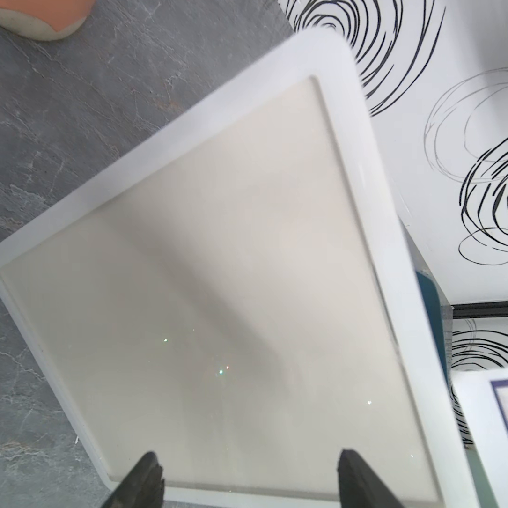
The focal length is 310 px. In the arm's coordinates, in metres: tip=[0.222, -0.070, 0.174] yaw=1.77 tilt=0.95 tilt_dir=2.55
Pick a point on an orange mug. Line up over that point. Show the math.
Orange mug: at (38, 15)
Going straight down, the gripper lands at: (100, 393)
Offset right in the picture ≈ -0.044 m
Offset up in the picture ≈ 0.218 m
Picture right, in the arm's axes = (cos(yaw), sin(yaw)) = (cos(1.77), sin(1.77)) = (-0.198, 0.980)
Picture up, in the arm's axes = (-sin(yaw), cos(yaw)) = (-0.980, -0.198)
Move = offset right × picture right + offset up × picture up = -0.044 × (-0.198, 0.980) + 0.218 × (-0.980, -0.198) = (-0.205, -0.086) m
Goal = tip + move = (0.222, -0.070) + (-0.205, -0.086) = (0.017, -0.156) m
Distance to move = √((-0.205)² + (-0.086)²) = 0.222 m
Lined up already (within 0.02 m)? 0.222 ≥ 0.02, so no
